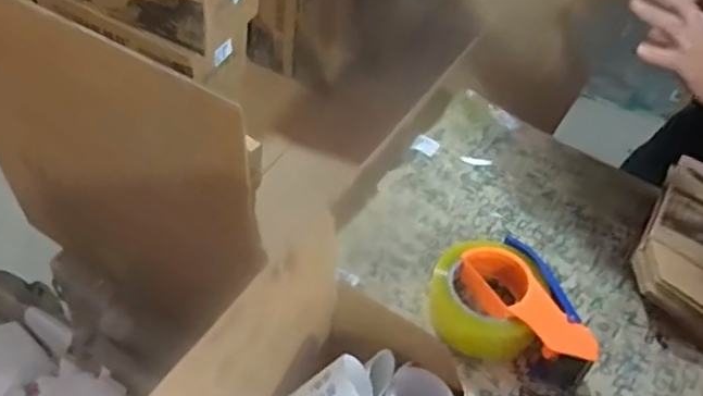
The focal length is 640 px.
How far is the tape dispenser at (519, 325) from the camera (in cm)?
62.7
